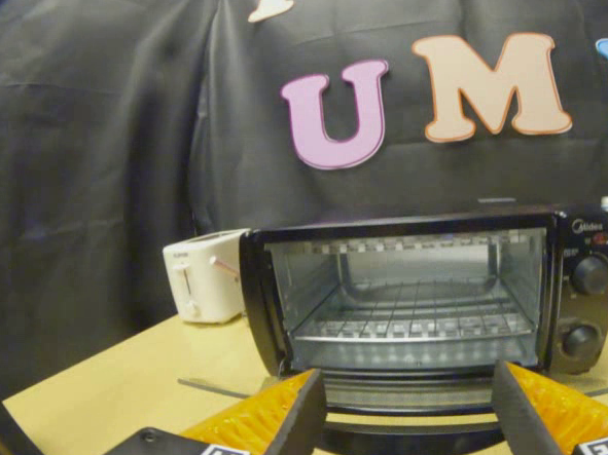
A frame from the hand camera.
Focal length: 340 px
How far is point [162, 412] from me, looking through this camera (mm)?

311 mm.

Depth-wise, point [495, 17] or point [156, 194]: which comes first?

Point [495, 17].

What's the camera's distance to point [350, 13] (mm)?

758 mm.

Distance of point [413, 72] from the lens (mm)?

689 mm.

What's the depth to point [284, 154] (mm)?

875 mm.

Estimate the distance between the camera and point [416, 10]. [mm]

671 mm.

